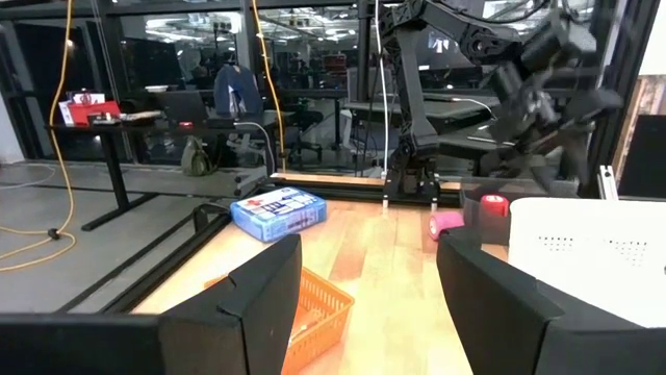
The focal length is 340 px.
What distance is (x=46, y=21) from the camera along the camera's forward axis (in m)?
3.469

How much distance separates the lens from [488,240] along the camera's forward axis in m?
0.636

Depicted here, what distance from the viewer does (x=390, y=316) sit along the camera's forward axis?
462mm

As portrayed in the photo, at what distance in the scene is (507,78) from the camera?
0.528 metres

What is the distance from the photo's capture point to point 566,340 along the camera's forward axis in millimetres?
53

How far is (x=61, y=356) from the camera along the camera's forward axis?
37 mm

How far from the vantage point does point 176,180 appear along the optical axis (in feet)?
11.814

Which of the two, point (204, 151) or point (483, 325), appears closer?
point (483, 325)

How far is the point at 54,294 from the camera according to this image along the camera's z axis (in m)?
1.794

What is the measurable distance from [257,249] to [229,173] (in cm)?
334.0

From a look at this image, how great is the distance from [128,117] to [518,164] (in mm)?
2564

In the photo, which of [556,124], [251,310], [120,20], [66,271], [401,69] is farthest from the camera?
[120,20]

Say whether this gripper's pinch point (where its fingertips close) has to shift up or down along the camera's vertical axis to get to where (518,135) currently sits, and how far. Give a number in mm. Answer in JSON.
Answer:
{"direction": "up", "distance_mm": 104}

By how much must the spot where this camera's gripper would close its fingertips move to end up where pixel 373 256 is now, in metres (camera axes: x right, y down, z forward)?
(0.057, 0.099, 0.504)

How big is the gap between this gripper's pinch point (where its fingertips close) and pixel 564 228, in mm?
184

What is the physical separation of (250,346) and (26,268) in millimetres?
2764

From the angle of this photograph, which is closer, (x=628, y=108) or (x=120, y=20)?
(x=628, y=108)

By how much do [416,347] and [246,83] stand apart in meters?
2.907

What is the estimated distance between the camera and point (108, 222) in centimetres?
265.0

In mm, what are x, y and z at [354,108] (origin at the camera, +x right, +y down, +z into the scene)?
(80, -357, 1456)

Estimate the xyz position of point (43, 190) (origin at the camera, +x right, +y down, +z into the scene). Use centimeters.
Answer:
(-296.9, -1.5, 337.8)

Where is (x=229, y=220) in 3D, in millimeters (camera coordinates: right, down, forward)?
(-234, 63, 739)

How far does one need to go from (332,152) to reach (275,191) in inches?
108.69

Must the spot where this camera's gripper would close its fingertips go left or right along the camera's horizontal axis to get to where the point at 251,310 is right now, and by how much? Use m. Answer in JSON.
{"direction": "left", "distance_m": 0.026}

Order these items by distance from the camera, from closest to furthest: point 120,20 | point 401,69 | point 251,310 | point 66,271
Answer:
point 251,310 → point 401,69 → point 66,271 → point 120,20

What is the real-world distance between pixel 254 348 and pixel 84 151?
487.5 cm

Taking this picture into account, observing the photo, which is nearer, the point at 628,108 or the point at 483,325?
the point at 483,325
